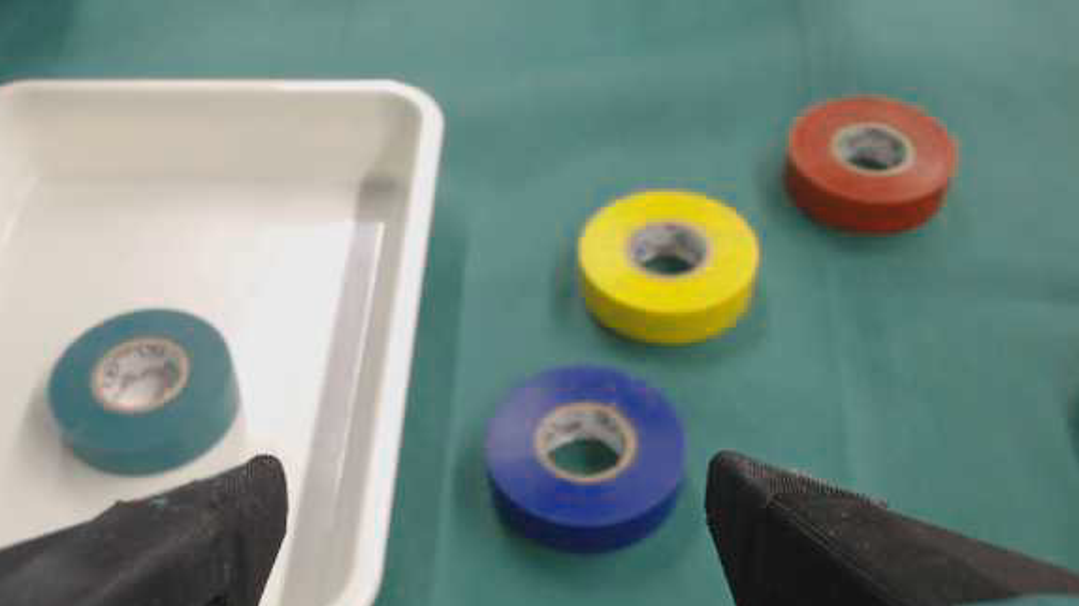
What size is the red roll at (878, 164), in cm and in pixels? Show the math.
Actual span ≈ 7.3 cm
Edges: (788, 164), (955, 164)
Span in pixels = 955 - 788 = 167 px
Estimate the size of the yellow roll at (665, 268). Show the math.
Actual span ≈ 7.2 cm
Edges: (580, 268), (756, 268)
Span in pixels = 756 - 580 = 176 px
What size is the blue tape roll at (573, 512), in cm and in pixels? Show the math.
Actual span ≈ 7.2 cm
Edges: (486, 459), (684, 459)
Span in pixels = 684 - 486 = 198 px
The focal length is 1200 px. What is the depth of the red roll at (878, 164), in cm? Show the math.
Distance = focal length × actual span / span in pixels = 1200 × 7.3 / 167 = 52.5 cm
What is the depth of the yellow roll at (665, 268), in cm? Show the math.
Distance = focal length × actual span / span in pixels = 1200 × 7.2 / 176 = 49.1 cm
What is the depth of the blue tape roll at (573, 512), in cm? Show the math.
Distance = focal length × actual span / span in pixels = 1200 × 7.2 / 198 = 43.6 cm
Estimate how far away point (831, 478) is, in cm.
45.1
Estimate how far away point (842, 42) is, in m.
0.621
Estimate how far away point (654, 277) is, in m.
0.494
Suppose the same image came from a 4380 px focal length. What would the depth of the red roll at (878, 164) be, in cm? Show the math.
Distance = focal length × actual span / span in pixels = 4380 × 7.3 / 167 = 191.5 cm
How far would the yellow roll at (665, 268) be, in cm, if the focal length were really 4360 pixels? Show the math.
Distance = focal length × actual span / span in pixels = 4360 × 7.2 / 176 = 178.4 cm
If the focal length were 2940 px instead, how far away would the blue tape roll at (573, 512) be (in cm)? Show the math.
Distance = focal length × actual span / span in pixels = 2940 × 7.2 / 198 = 106.9 cm
